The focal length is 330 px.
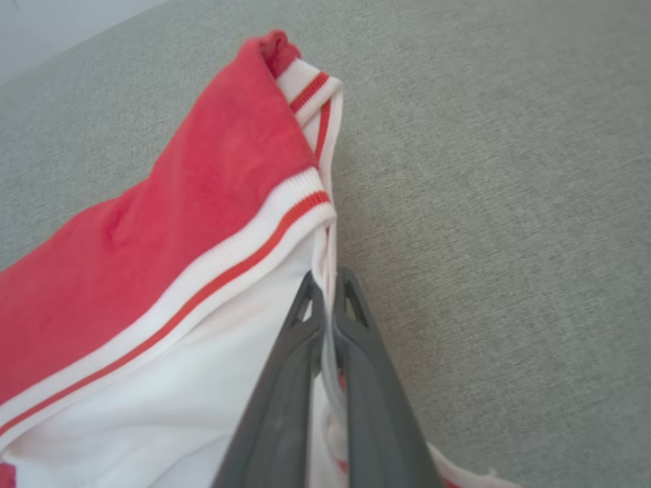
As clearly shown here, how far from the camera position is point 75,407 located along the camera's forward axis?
0.138 meters

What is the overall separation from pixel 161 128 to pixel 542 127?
21.3 cm

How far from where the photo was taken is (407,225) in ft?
0.498

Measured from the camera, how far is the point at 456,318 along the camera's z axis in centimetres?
13.5

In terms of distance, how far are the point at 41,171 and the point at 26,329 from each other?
0.114 m

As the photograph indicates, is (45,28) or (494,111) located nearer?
(494,111)

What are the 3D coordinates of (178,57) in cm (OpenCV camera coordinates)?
(-10.3, -13.1, 23.3)

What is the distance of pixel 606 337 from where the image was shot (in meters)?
0.124

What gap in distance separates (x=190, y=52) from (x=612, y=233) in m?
0.272

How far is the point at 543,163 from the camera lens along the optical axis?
0.501ft

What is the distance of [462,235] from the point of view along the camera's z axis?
5.76 inches

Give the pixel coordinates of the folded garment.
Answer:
(144, 238)

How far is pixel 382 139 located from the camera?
0.560 feet

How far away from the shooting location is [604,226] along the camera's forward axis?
0.138 m

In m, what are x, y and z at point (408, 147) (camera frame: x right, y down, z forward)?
(0.042, -0.049, 0.166)

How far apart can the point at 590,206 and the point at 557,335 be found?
2.44 inches

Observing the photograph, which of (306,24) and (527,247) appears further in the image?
(306,24)

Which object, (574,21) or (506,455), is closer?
(506,455)
